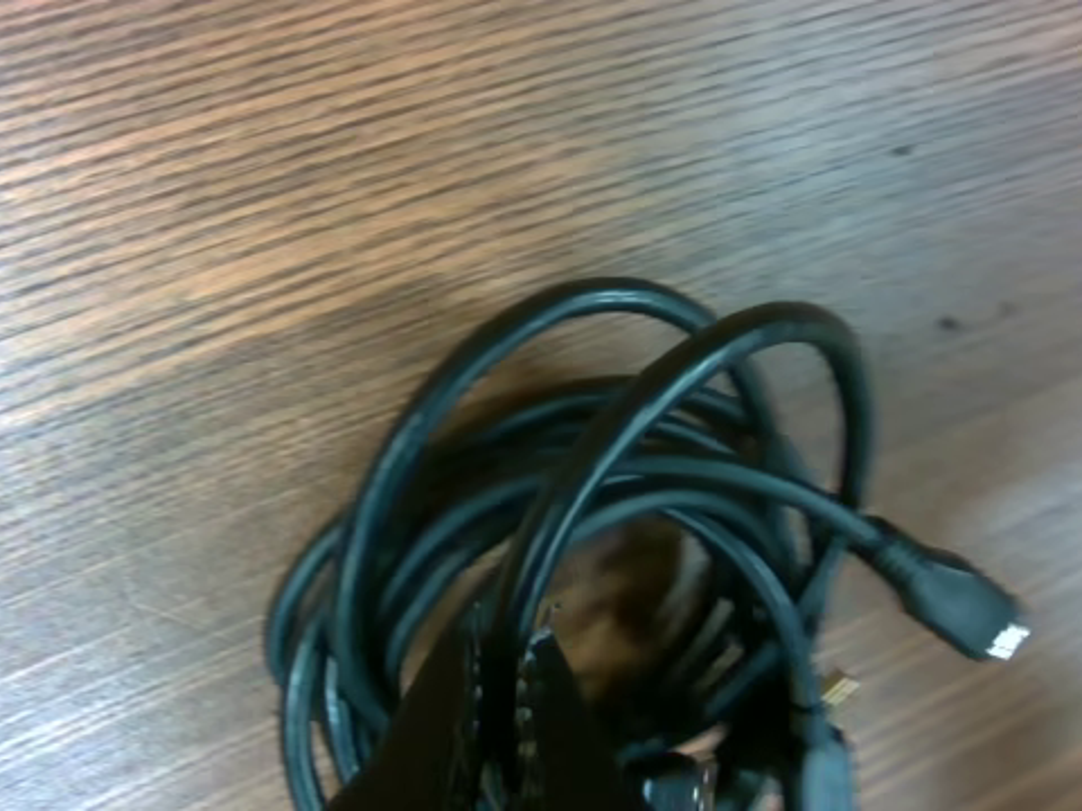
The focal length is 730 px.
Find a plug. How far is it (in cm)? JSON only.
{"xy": [959, 604], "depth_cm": 13.2}
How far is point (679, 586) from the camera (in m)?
0.18
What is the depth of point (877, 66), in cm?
16.0
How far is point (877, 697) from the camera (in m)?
0.22
